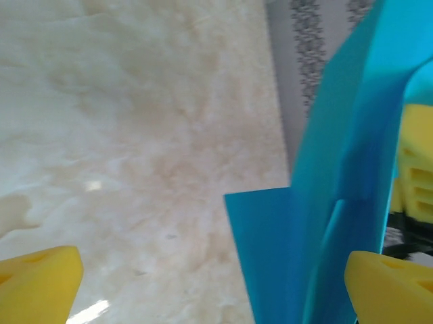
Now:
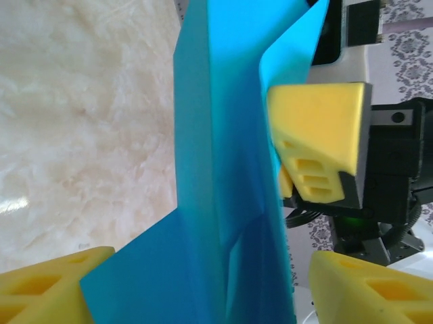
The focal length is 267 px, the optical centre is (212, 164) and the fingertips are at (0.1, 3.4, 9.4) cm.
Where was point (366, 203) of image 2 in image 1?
out of view
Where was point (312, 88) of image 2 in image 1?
out of view
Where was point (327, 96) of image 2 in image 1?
out of view
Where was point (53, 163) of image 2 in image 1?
[156, 155]
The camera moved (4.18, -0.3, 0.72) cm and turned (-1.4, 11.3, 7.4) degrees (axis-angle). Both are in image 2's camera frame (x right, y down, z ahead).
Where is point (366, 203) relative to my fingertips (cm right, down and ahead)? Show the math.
In image 1: out of view, so can't triangulate
Depth ~ 12.5 cm
Right of the camera = (x - centre x) * depth / focal length = (366 - 212) * 12.5 / 267 = 7.2 cm
Down from the camera = (y - centre y) * depth / focal length = (203 - 164) * 12.5 / 267 = 1.8 cm
From the fingertips = (right, down, depth) - fingertips = (7.2, 1.8, 12.5) - (0.1, 3.4, 9.4) = (7.1, -1.6, 3.1) cm
Between the fingers? no
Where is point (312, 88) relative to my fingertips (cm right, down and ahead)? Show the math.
In image 1: out of view, so can't triangulate
Depth ~ 8.1 cm
Right of the camera = (x - centre x) * depth / focal length = (312 - 212) * 8.1 / 267 = 3.0 cm
Down from the camera = (y - centre y) * depth / focal length = (88 - 164) * 8.1 / 267 = -2.3 cm
From the fingertips = (right, down, depth) - fingertips = (3.0, -2.3, 8.1) - (0.1, 3.4, 9.4) = (2.9, -5.7, -1.3) cm
Between the fingers? no
